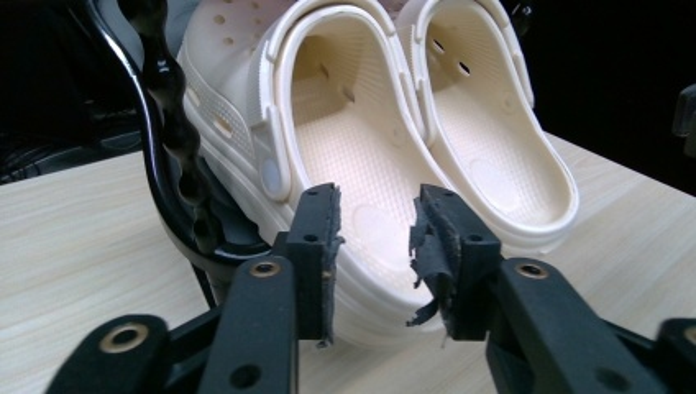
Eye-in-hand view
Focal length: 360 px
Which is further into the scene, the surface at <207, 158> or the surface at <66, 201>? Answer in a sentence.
As for the surface at <207, 158> and the surface at <66, 201>, the farther away is the surface at <66, 201>.
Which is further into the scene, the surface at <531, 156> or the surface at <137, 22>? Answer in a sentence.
As for the surface at <531, 156> and the surface at <137, 22>, the farther away is the surface at <531, 156>.
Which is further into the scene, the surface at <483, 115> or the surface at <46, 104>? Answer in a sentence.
As for the surface at <483, 115> and the surface at <46, 104>, the farther away is the surface at <46, 104>.
